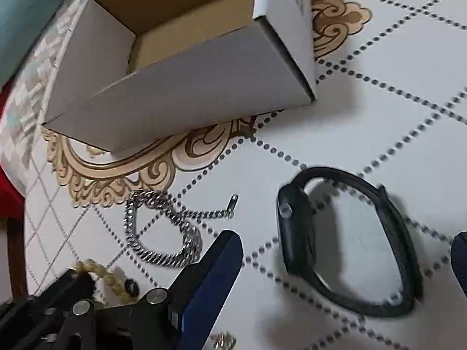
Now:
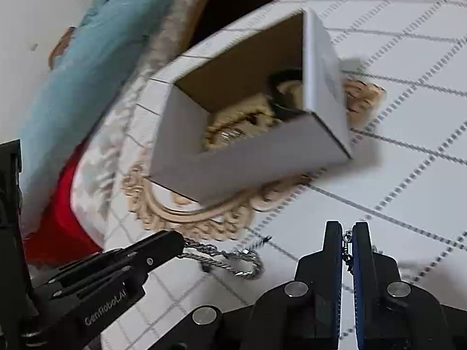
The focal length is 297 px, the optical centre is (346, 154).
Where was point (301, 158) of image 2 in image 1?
[241, 98]
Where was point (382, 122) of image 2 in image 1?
[365, 55]
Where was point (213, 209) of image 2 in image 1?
[129, 163]
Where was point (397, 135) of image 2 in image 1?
[386, 77]
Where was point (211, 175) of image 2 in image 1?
[119, 119]
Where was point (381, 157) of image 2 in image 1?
[360, 102]
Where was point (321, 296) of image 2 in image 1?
on the gripper
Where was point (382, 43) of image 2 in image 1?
out of view
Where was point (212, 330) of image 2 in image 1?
on the gripper
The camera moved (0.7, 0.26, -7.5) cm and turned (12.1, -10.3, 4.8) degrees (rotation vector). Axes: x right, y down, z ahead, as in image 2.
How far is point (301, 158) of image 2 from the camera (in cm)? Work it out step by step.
In image 1: (241, 98)
Lens distortion: too large to triangulate
Estimated depth ≈ 22.3 cm
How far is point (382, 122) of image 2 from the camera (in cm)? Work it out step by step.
In image 1: (365, 55)
Lens distortion: small
Corrected for the turn = (365, 55) rotated by (-12.1, 10.3, -4.8) degrees = (412, 116)
Parallax in x = 412 - 382 = 30 px
Pixels from centre = 412 - 346 = 66 px
Depth = (focal length × move right - pixels from centre × move ahead) / parallax = (297 × 0.7 - 66 × (-7.5)) / 30 = (207.9 - (-495)) / 30 = 702.9 / 30 = 23.4 cm
